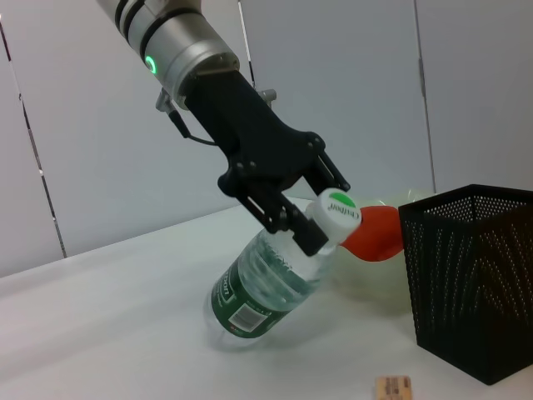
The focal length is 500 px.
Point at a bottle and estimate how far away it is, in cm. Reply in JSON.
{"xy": [272, 277], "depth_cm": 34.8}
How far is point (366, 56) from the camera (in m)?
0.715
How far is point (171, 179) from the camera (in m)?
0.929
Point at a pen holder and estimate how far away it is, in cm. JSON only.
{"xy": [467, 235], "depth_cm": 30.5}
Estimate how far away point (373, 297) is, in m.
0.480
